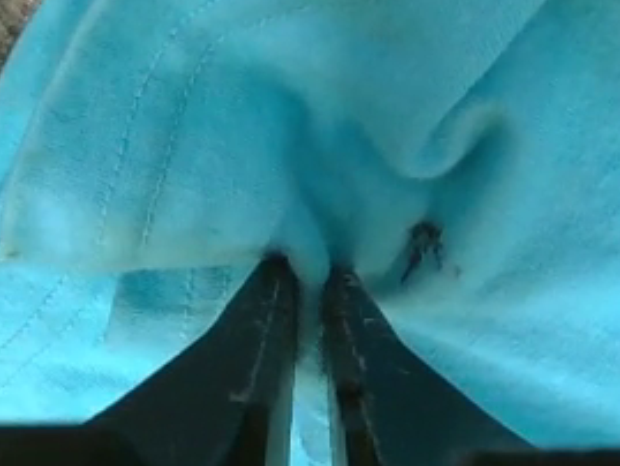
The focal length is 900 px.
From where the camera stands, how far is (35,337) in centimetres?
15.9

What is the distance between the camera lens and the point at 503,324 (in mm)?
143

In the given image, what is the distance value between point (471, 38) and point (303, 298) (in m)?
0.050

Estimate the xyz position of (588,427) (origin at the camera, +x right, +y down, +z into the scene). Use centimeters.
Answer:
(4.8, 3.4, 15.7)

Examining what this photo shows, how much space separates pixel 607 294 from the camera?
0.453ft

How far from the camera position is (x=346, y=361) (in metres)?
0.111

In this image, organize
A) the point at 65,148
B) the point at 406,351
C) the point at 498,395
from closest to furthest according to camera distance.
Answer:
the point at 406,351 → the point at 65,148 → the point at 498,395

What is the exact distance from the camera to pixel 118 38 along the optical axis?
4.63 inches

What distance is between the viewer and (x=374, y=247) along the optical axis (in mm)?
135

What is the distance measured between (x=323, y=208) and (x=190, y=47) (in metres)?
0.031

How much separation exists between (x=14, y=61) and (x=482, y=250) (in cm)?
7.5

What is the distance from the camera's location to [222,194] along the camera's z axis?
0.427 ft

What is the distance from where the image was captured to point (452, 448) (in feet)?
0.260

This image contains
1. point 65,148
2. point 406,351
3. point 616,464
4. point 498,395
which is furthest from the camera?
point 498,395

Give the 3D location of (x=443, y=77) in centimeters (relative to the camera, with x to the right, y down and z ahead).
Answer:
(1.7, -2.0, 11.4)

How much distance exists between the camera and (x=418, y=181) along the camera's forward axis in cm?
12.9

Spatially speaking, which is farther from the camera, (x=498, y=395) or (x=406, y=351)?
(x=498, y=395)

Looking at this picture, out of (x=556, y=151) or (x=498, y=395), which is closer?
(x=556, y=151)

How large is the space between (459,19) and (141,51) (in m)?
0.042

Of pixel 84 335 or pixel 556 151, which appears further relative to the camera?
pixel 84 335

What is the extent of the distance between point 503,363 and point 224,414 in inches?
2.87

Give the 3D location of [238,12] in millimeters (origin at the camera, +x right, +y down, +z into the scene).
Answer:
(-9, -28, 111)

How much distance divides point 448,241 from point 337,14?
0.041 meters
